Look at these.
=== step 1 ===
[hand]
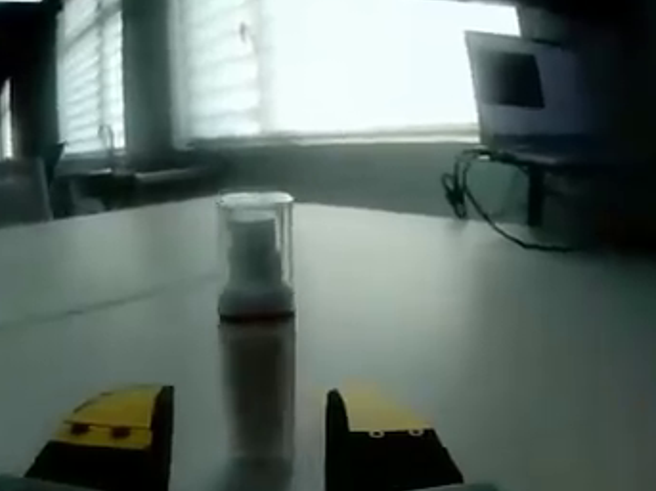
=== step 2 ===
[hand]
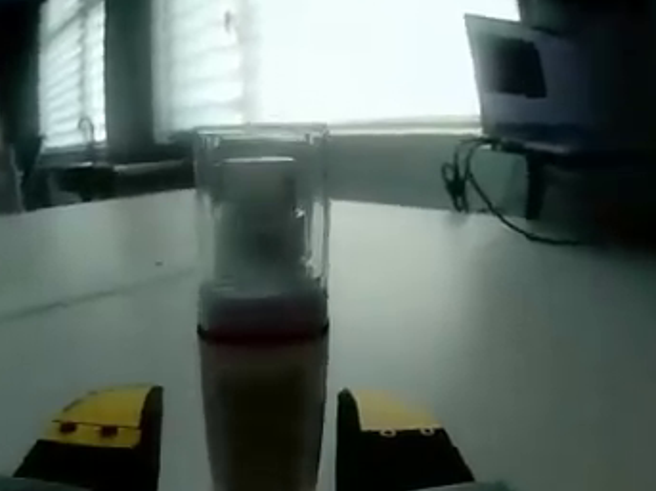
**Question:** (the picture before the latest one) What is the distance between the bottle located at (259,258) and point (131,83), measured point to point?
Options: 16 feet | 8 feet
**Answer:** 8 feet

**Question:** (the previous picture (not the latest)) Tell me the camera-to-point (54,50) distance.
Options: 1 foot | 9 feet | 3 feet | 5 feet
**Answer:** 9 feet

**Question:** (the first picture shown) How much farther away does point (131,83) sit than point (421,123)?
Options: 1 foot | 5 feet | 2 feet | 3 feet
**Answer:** 3 feet

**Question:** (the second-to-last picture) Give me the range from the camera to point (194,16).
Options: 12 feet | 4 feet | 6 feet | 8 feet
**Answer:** 6 feet

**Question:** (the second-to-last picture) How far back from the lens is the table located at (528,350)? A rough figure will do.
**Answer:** 1 foot

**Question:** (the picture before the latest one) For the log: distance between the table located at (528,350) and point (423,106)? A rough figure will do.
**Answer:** 4 feet

